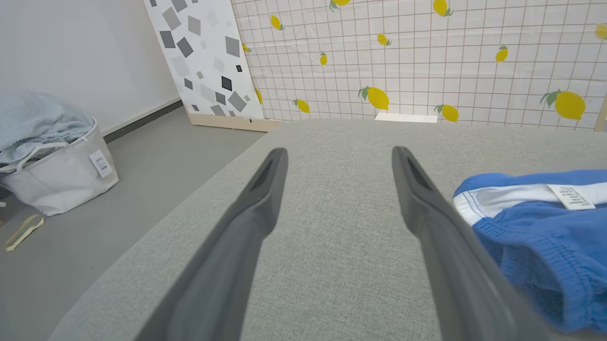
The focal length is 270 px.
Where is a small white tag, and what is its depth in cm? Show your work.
Location: (98, 159)
Edges: (94, 152), (107, 175)
Size in the image = √((107 − 94)² + (175 − 152)²) = 26 px
Actual size ≈ 11.3 cm
Distance = focal length × actual size / size in the image = 270 × 11.3 / 26 = 117.3 cm
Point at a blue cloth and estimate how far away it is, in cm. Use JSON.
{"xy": [33, 120], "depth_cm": 91.5}
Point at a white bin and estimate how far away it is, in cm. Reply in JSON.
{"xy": [60, 181], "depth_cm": 102.1}
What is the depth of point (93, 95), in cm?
145.5
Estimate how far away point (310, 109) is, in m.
1.177
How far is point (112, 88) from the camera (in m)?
1.536
